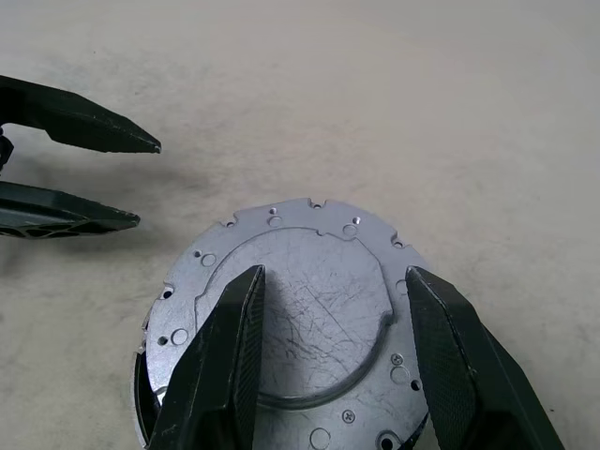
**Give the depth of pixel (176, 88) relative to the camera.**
21.7 cm

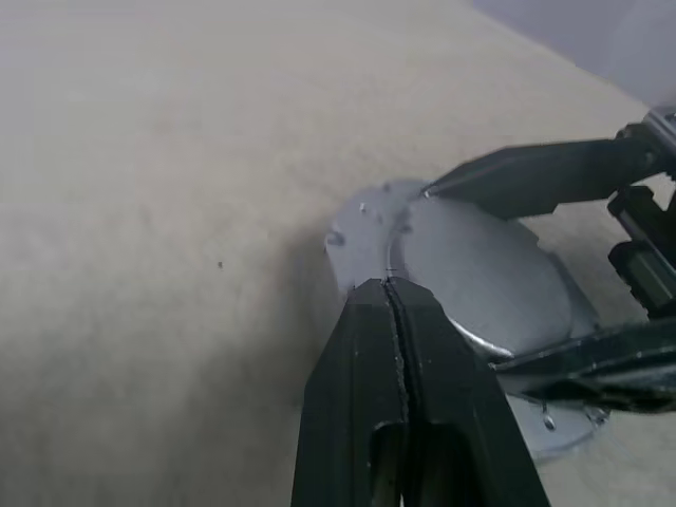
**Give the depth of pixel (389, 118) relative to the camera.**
26.3 cm

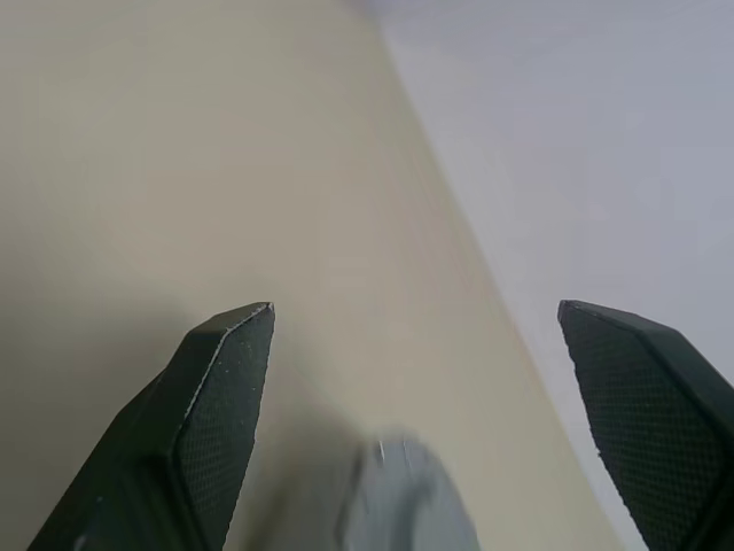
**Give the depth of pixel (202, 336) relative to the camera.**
7.3 cm

